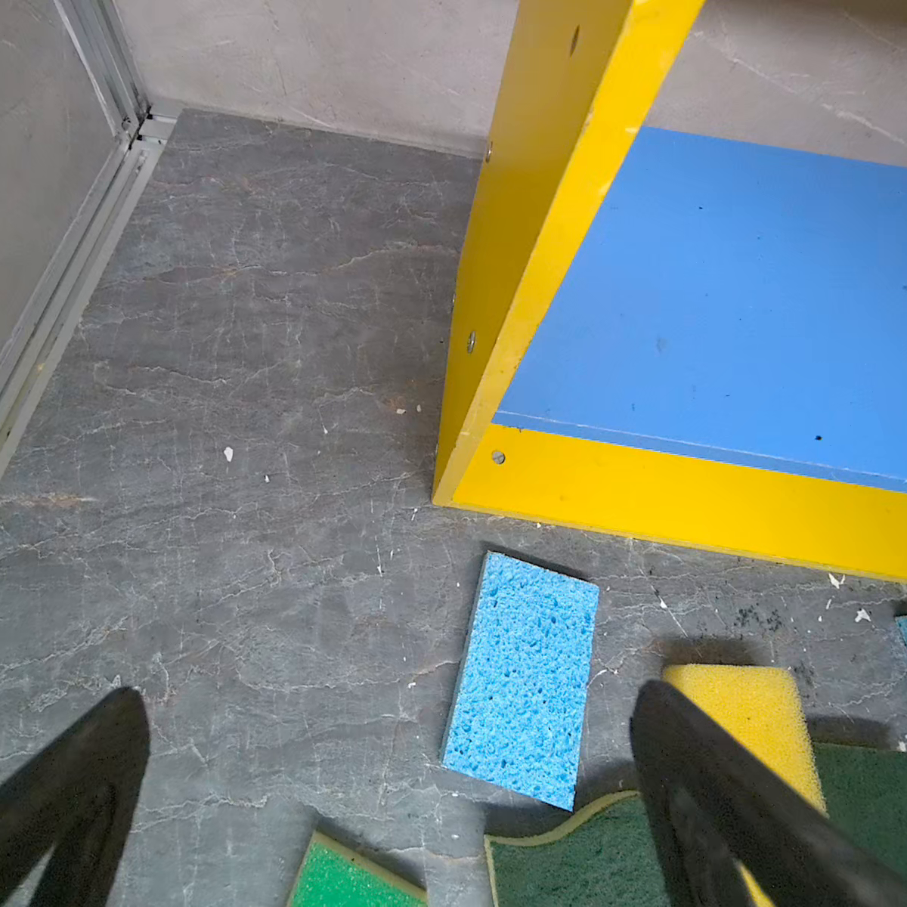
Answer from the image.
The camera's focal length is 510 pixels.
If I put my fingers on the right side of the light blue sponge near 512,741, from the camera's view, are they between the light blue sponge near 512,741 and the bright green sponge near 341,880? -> No.
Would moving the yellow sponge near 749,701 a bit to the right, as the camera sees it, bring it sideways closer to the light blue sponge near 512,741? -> No.
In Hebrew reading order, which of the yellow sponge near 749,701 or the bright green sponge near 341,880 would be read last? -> The bright green sponge.
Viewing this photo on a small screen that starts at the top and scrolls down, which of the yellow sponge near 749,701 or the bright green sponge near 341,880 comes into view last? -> The bright green sponge.
